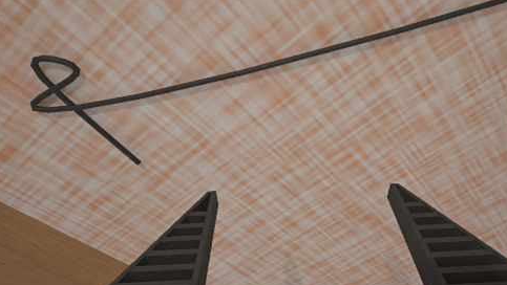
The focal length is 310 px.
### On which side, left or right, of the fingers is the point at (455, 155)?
Right.

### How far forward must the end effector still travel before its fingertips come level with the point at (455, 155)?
6.6 cm.

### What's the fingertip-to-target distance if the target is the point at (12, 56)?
14.7 cm.

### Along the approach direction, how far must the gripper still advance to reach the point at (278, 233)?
6.0 cm.

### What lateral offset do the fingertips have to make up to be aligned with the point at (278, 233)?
Left 0.8 cm.

